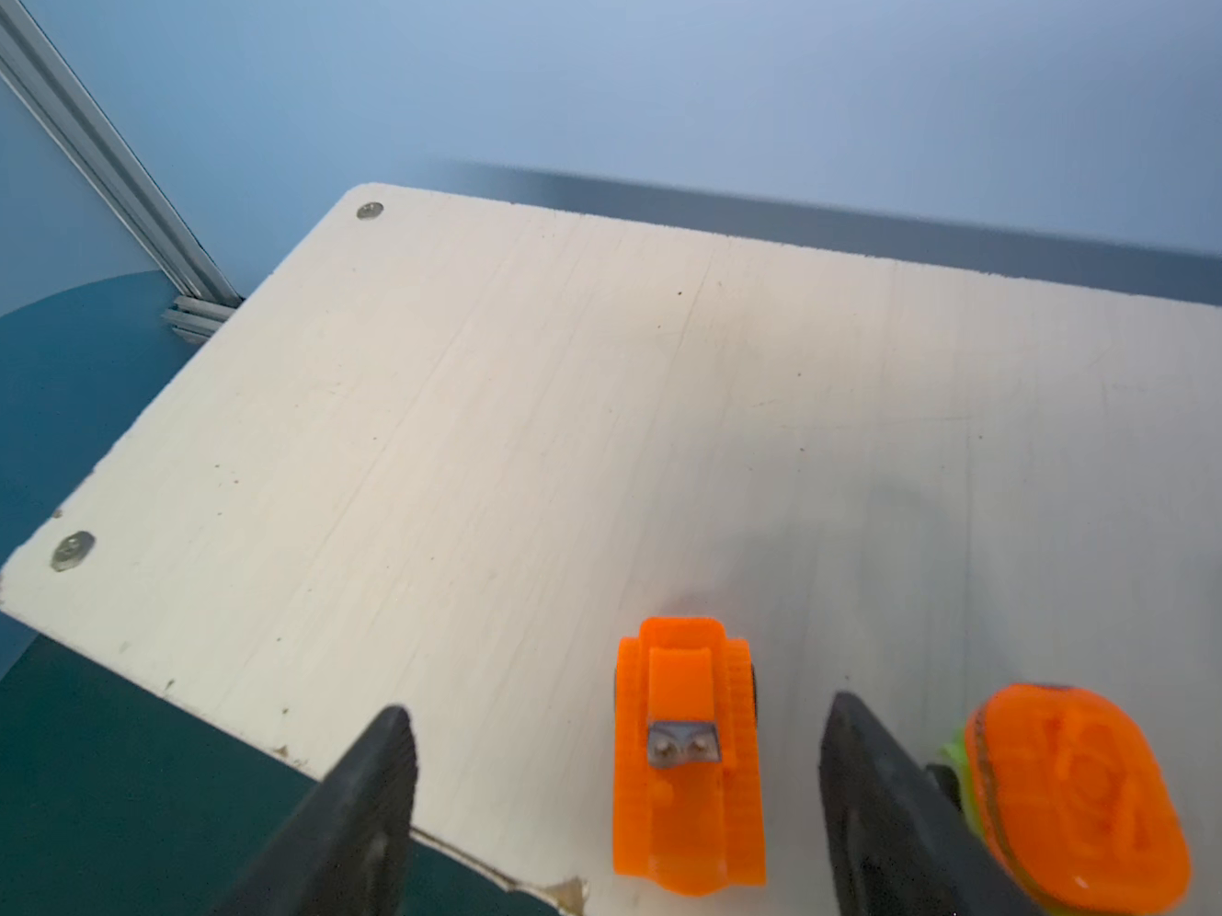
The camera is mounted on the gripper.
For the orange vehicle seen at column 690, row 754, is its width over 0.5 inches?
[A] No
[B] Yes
[B] Yes
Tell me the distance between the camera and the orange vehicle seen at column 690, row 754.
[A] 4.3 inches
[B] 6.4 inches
[A] 4.3 inches
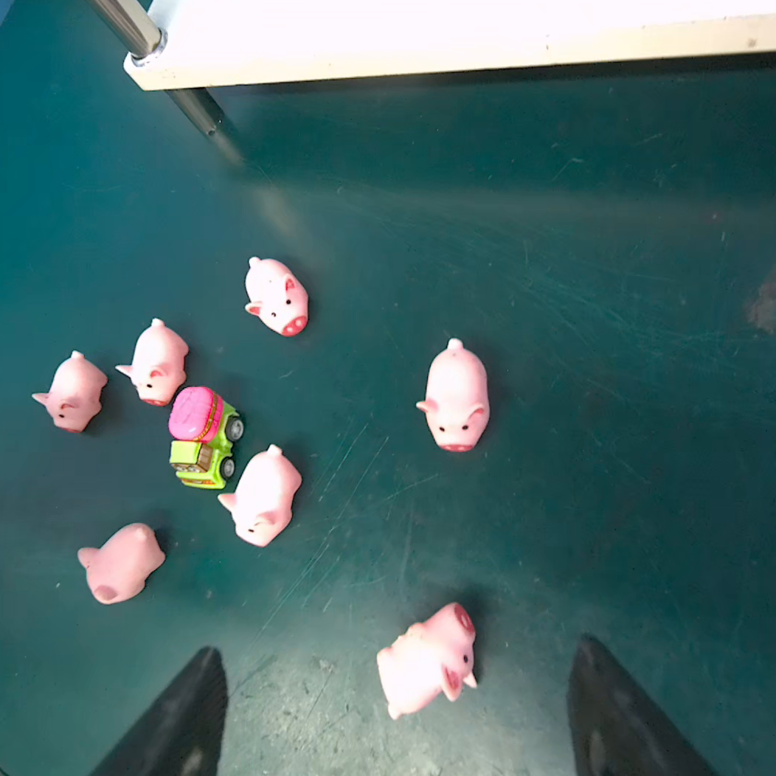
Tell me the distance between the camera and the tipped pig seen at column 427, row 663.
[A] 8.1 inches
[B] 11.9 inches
[A] 8.1 inches
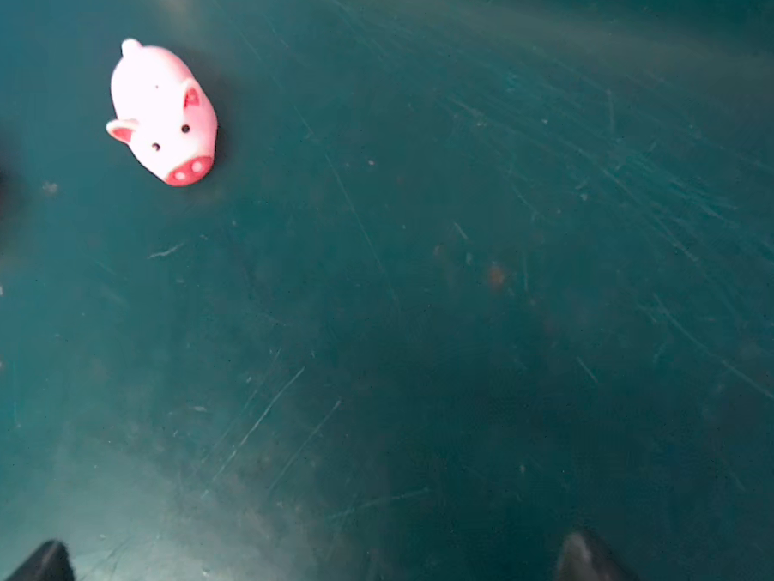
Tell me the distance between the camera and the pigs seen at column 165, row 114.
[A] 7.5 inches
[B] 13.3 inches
[A] 7.5 inches
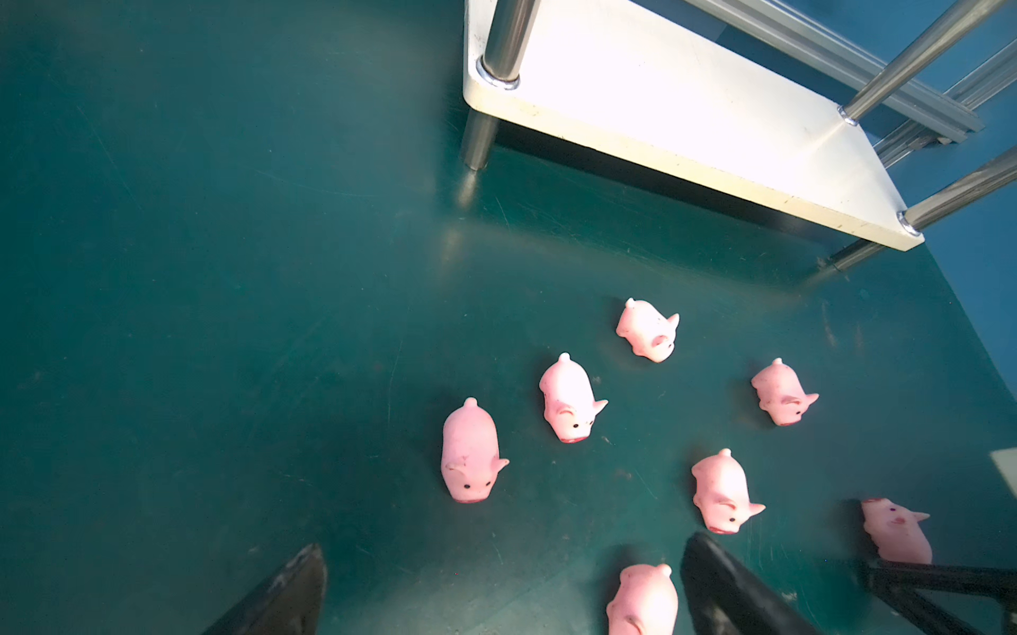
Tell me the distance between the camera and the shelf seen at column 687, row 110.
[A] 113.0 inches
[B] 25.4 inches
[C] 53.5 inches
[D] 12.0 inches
[D] 12.0 inches
